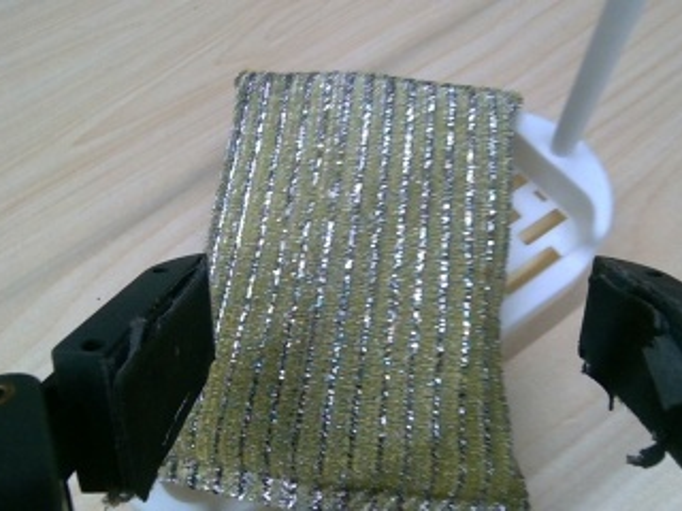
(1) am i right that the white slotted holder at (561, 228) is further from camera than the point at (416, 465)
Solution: Yes.
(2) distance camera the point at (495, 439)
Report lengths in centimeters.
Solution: 11 centimeters.
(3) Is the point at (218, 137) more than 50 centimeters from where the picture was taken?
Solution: No.
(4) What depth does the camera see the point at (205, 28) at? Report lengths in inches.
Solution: 9 inches.
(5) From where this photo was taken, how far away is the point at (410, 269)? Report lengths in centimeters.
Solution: 13 centimeters.
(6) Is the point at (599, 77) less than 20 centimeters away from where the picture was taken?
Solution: Yes.
